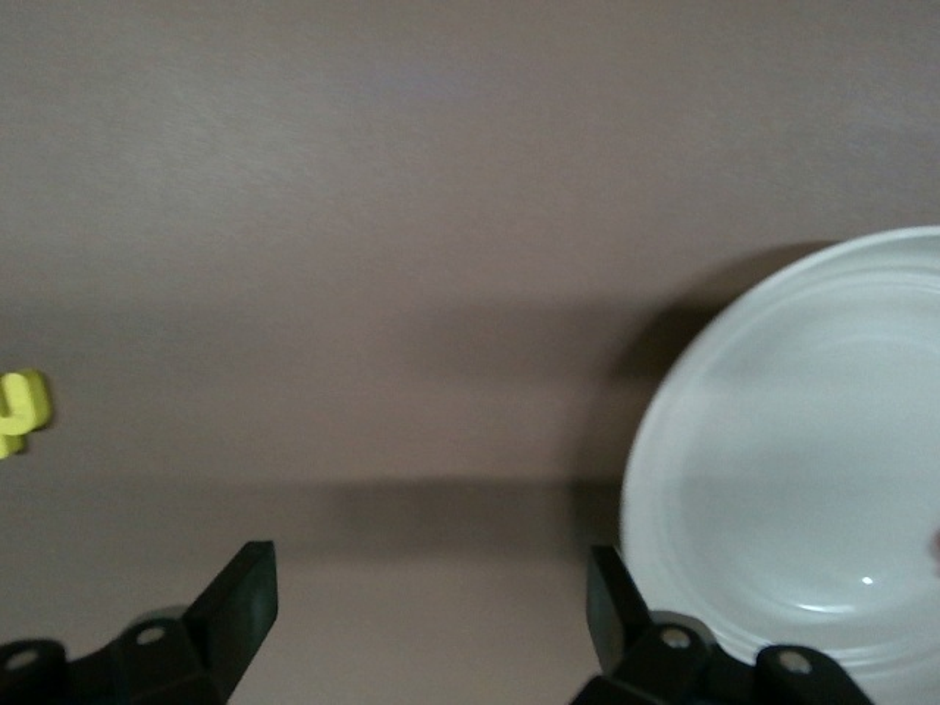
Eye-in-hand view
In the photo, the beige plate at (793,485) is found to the right of the gripper.
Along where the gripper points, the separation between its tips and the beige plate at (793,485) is 0.059m.
